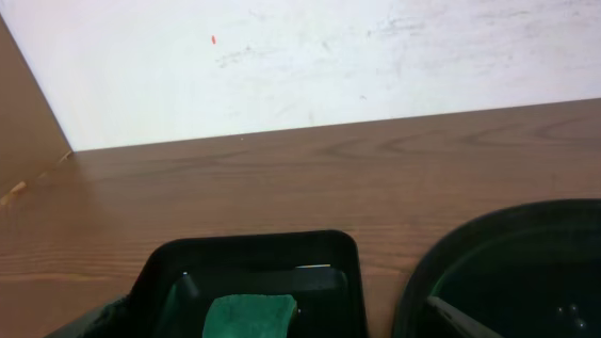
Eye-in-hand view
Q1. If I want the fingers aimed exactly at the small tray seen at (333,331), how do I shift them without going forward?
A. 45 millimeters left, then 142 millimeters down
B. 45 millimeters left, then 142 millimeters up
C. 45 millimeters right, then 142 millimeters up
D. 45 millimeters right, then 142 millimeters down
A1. D

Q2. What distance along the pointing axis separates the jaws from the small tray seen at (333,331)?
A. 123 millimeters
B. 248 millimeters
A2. A

